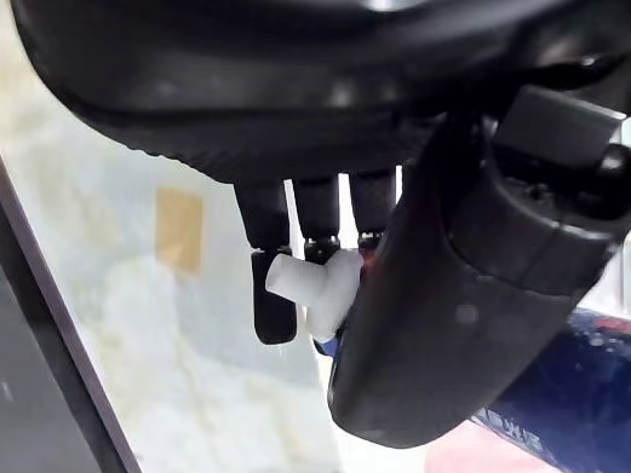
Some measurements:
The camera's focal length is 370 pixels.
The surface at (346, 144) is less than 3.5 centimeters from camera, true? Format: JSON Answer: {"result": false}
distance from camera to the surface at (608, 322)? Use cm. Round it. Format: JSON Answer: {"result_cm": 8}
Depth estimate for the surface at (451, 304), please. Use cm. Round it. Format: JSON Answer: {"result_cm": 6}
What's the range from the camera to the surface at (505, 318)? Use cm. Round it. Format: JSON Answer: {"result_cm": 6}
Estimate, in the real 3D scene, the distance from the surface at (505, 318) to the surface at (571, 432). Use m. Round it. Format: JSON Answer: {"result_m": 0.04}
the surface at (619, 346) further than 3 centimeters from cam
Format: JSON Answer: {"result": true}
